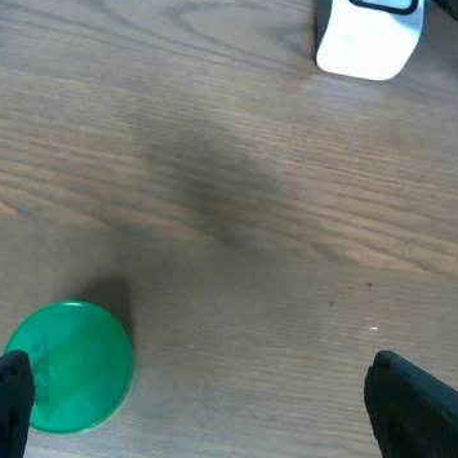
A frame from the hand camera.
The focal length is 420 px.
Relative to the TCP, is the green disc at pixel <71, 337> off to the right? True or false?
false

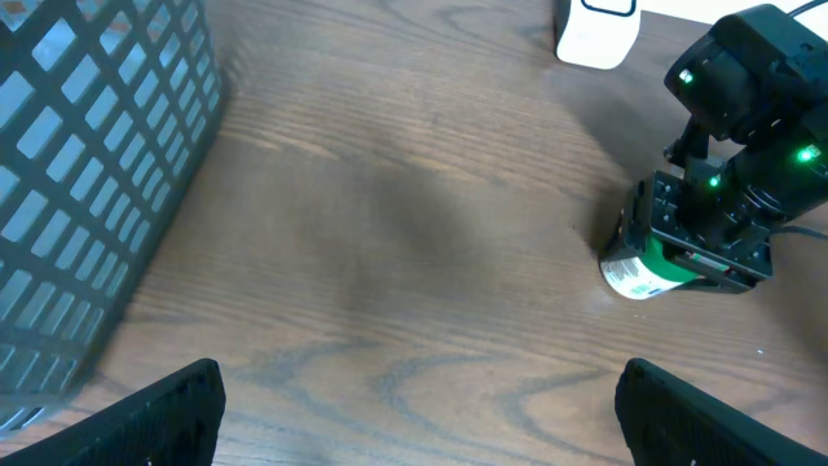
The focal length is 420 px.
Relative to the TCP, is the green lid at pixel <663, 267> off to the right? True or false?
true

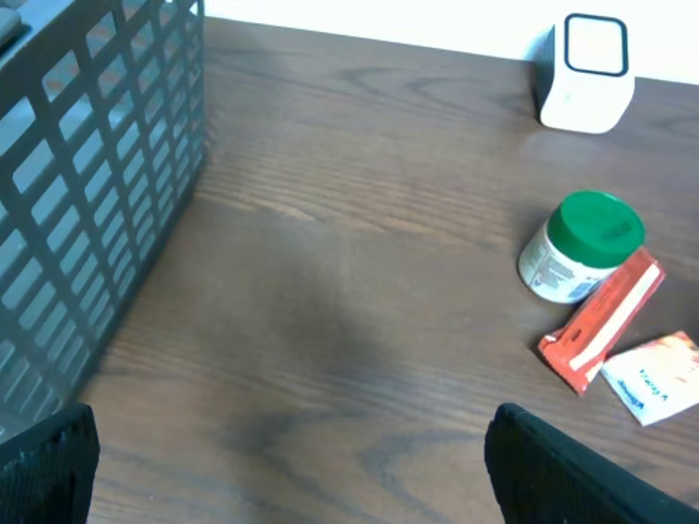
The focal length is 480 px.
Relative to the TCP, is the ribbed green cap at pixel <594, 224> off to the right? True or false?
true

